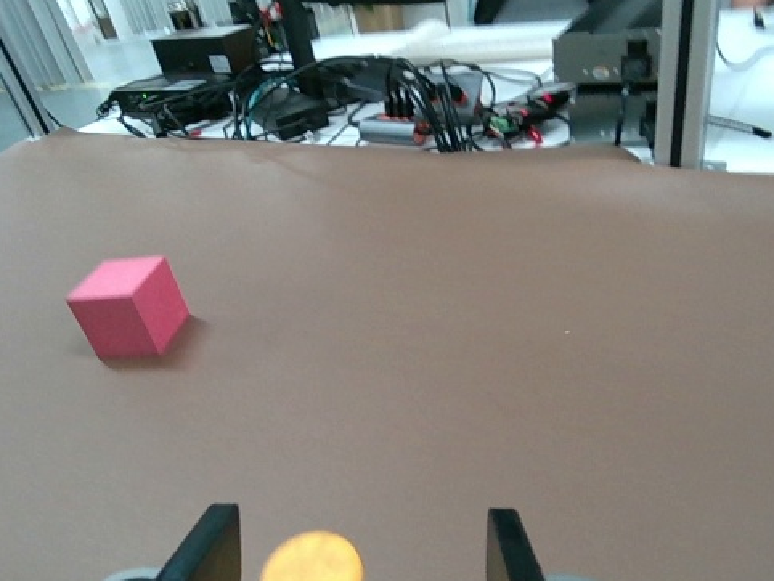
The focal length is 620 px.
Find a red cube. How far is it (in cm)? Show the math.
Position in the image: (130, 308)
Edges: (84, 329), (178, 287)
Apparent span = √((178 - 84)² + (329 - 287)²) = 103 px
Real span ≈ 7.9 cm
Distance from the camera = focal length × real span / apparent span = 620 × 7.9 / 103 = 47.6 cm
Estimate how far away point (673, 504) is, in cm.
31.0
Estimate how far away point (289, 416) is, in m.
0.414
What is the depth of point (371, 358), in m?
0.450
